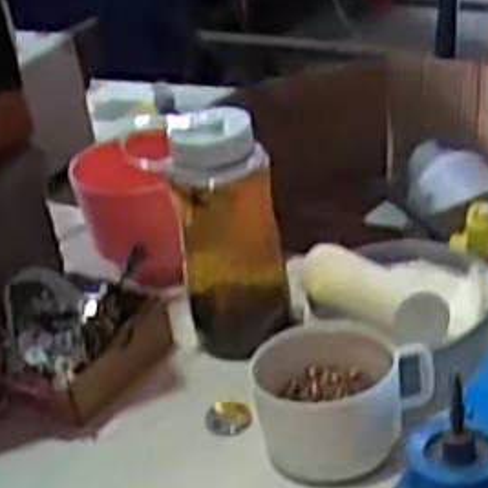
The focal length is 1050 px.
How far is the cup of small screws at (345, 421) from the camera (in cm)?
78.1
